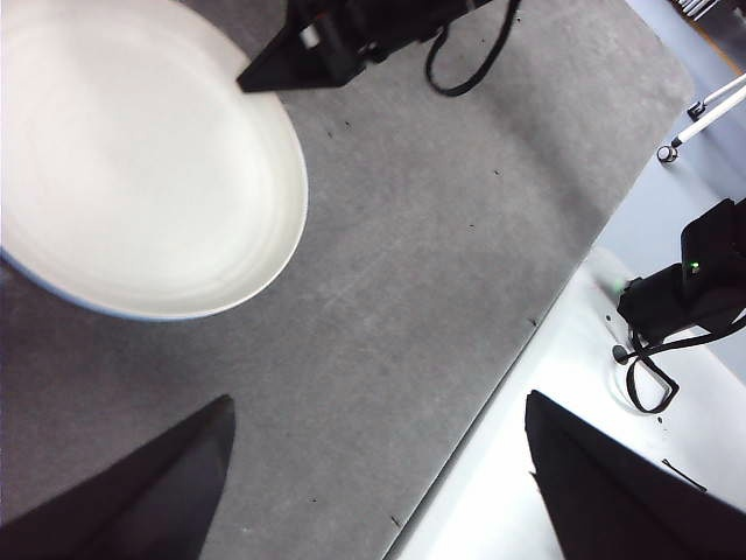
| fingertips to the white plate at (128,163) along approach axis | 20.5 cm |
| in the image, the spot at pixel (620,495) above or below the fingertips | below |
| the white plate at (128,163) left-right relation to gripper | left |
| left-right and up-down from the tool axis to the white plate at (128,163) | left 14.6 cm, then up 2.7 cm |
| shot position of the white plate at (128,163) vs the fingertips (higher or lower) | higher |
